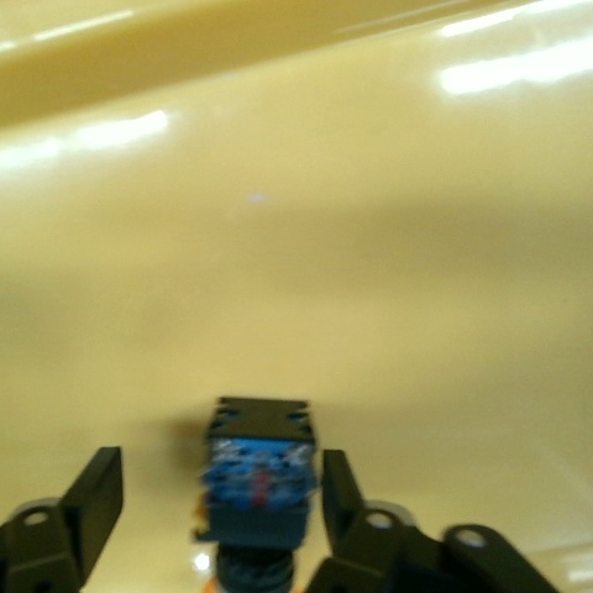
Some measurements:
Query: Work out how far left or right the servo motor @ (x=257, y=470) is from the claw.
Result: Right by 1.1 centimeters.
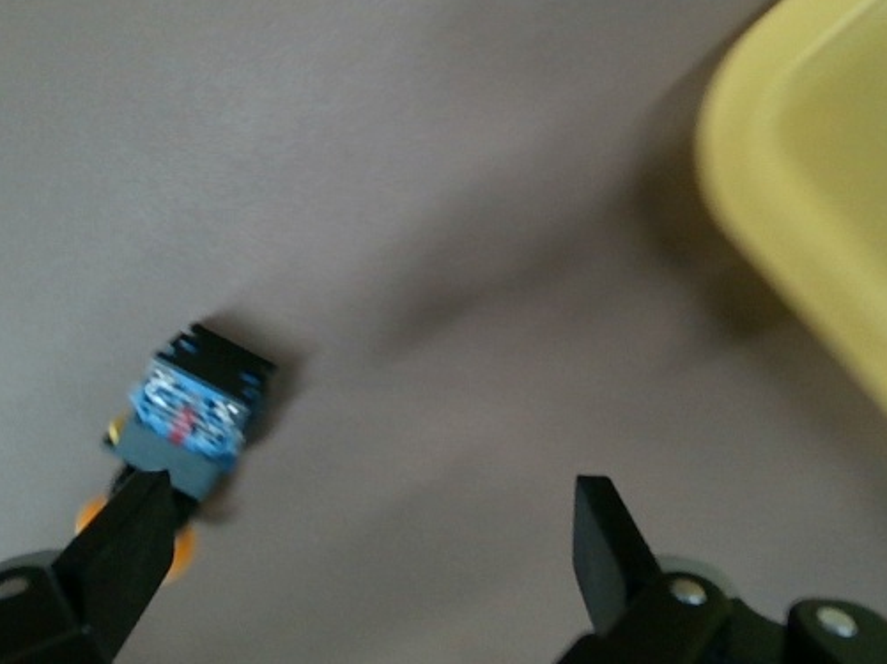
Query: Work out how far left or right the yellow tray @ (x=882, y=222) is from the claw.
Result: Right by 14.1 centimeters.
